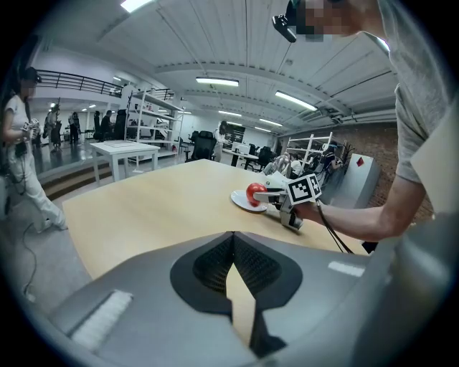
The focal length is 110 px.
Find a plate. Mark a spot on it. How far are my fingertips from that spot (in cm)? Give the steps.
Where the fingertips would meet: at (238, 231), depth ~ 11.0 cm
Plate: at (238, 196), depth ~ 43.7 cm
Forward = object depth - fingertip depth = 43.7 - 11.0 = 32.7 cm
Right of the fingertips ~ 2.0 cm
Down from the fingertips ~ 0.7 cm
Distance = sqrt(forward**2 + right**2 + down**2) = sqrt(32.7**2 + 2.0**2 + 0.7**2) = 32.8 cm
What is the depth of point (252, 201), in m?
0.385
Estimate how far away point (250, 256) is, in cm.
8.2
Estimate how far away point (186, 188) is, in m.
0.416
